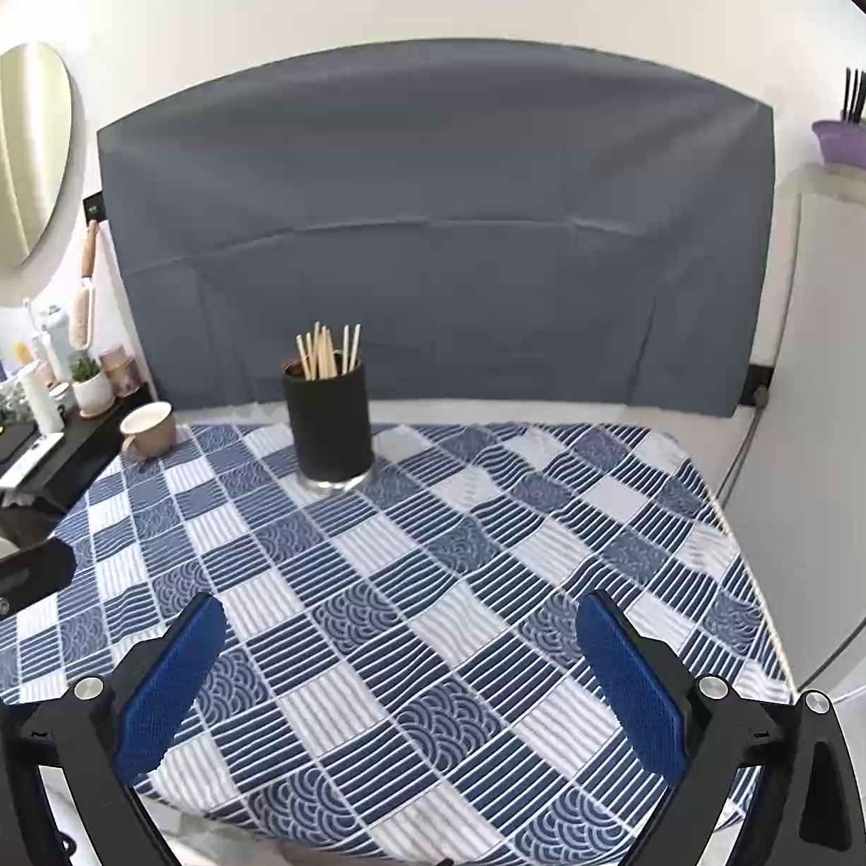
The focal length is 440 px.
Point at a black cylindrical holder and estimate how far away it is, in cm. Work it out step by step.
Location: (330, 425)
Endpoints: (290, 424), (368, 416)
Apparent span = √((368 − 290)² + (424 − 416)²) = 78 px
Real span ≈ 10.0 cm
Depth = focal length × real span ÷ apparent span = 440 × 10.0 ÷ 78 = 56.4 cm
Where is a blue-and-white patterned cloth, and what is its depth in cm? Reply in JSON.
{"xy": [402, 697], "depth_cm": 34.6}
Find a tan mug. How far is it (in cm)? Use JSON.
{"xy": [148, 428], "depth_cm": 63.9}
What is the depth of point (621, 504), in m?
0.52
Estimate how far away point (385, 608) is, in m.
0.43
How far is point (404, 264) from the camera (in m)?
0.61
